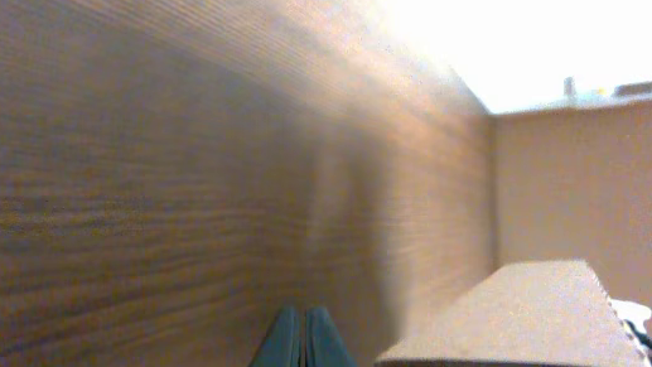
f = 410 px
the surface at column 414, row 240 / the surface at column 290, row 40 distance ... 9.2 in
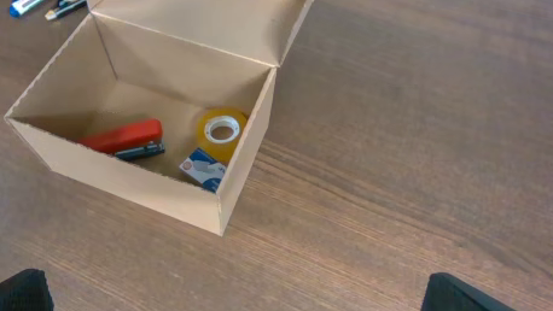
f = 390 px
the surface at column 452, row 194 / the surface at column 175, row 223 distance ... 11.1 in
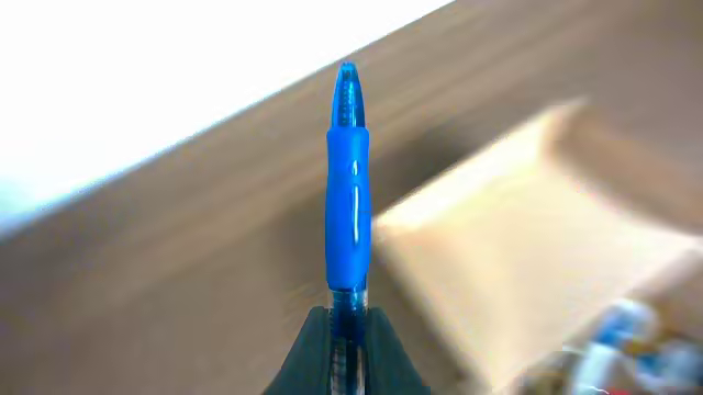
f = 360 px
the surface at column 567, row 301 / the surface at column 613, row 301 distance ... 1.2 in
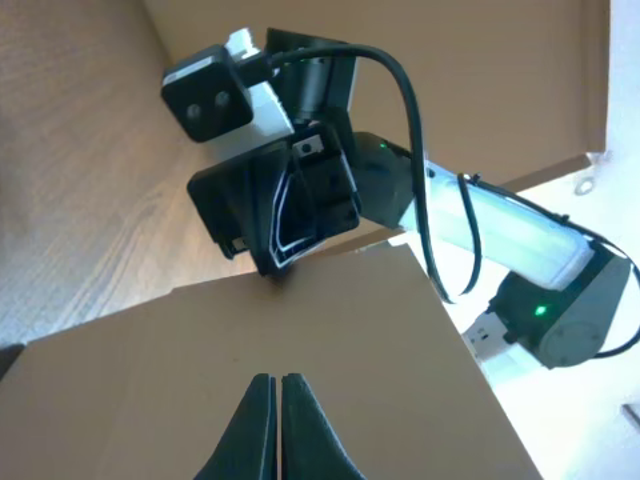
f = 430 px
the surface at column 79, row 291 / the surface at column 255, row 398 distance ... 11.3 in
